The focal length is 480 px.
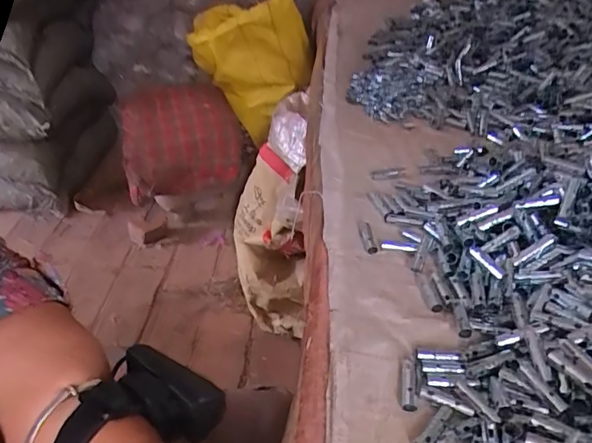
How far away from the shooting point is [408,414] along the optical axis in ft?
1.139

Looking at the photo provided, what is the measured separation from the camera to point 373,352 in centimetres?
38.4

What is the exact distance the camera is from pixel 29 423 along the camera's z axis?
267mm

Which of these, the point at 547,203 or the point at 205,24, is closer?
the point at 547,203

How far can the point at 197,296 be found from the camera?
1.043 meters

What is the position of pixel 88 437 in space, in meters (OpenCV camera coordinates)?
(-0.107, 0.112, 0.250)

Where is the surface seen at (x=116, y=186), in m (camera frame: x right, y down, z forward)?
(-0.444, -0.085, 1.191)

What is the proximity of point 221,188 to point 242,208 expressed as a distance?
0.149 metres

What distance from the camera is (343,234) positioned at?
1.626ft

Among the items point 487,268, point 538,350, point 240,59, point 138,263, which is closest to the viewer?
point 538,350

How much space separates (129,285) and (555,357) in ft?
2.938

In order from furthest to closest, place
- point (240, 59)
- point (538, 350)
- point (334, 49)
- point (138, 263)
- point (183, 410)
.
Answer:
point (138, 263)
point (240, 59)
point (334, 49)
point (538, 350)
point (183, 410)

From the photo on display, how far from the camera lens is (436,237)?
479 mm

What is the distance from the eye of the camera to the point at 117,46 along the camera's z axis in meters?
1.245

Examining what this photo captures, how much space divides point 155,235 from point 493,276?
877mm

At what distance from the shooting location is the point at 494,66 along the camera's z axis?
0.692 meters

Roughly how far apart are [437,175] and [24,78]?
34.17 inches

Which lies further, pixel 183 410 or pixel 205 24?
pixel 205 24

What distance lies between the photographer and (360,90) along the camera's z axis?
683mm

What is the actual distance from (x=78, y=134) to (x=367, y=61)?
0.808 meters

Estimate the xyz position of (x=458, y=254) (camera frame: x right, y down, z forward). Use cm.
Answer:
(15.3, 3.1, 45.5)

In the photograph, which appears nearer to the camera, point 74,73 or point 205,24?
point 205,24
